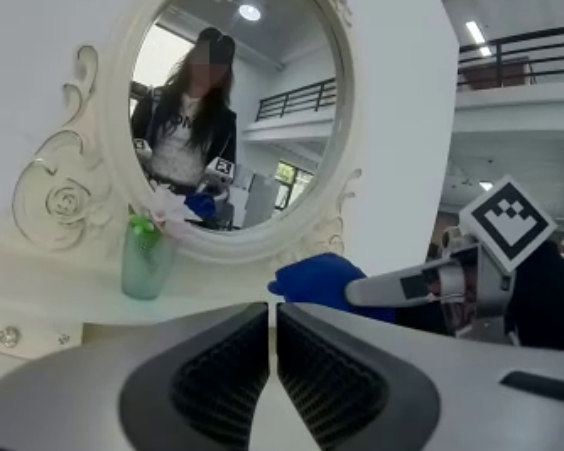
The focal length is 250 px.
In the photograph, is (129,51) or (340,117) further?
(340,117)

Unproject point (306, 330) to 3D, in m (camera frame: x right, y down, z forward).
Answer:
(0.009, 0.038, 0.092)

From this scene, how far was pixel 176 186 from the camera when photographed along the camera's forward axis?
16.25 inches

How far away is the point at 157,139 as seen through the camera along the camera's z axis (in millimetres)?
376

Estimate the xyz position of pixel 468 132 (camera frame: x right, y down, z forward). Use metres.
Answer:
(2.151, -0.984, 2.385)

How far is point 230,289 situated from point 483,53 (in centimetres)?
394.1

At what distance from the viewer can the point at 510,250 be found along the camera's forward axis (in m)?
0.163

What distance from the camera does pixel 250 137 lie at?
1.571ft

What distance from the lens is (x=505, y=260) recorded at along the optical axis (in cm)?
16.2

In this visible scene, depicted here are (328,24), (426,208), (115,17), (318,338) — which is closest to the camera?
(318,338)

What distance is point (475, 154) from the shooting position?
3.136m

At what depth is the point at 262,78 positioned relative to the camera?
0.459 m

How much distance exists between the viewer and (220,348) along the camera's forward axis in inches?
3.13

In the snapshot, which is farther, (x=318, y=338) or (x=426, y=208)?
(x=426, y=208)

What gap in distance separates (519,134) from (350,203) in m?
2.823

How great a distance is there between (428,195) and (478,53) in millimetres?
3228

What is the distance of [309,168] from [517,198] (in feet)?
1.442

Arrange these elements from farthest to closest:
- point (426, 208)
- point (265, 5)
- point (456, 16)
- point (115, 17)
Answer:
point (456, 16) → point (426, 208) → point (265, 5) → point (115, 17)

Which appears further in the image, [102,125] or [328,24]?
[328,24]

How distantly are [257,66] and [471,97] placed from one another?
10.041 feet

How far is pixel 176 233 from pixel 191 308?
11.9cm

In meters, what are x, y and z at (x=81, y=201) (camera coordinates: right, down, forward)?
(-0.286, -0.023, 0.310)

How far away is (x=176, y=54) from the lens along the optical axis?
0.353 metres
